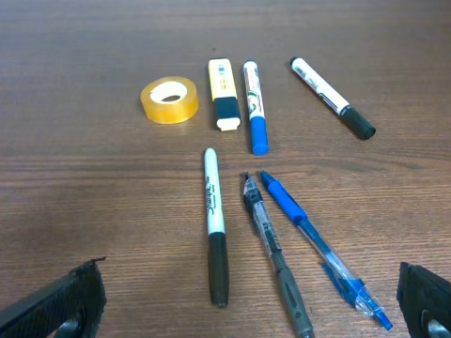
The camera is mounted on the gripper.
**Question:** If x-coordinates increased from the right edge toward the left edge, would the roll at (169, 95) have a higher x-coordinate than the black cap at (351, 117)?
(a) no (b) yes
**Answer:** (b)

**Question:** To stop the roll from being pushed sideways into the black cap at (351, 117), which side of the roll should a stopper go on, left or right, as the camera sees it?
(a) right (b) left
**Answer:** (a)

